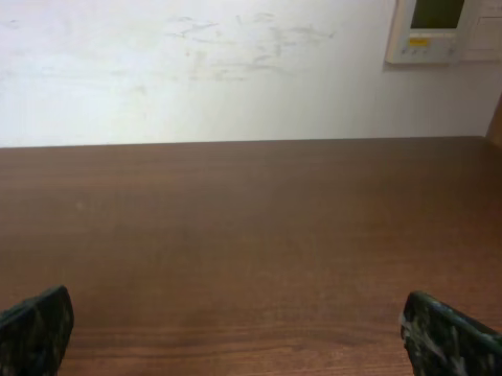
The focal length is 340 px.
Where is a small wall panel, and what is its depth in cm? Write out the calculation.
Pixel: (436, 25)
Endpoints: (391, 32), (468, 32)
Apparent size = 468 - 391 = 77 px
Physical size ≈ 13.3 cm
Distance from the camera = focal length * physical size / apparent size = 340 * 13.3 / 77 = 58.7 cm
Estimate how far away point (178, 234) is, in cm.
39.4
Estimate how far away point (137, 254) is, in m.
0.36
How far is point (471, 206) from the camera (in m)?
0.45
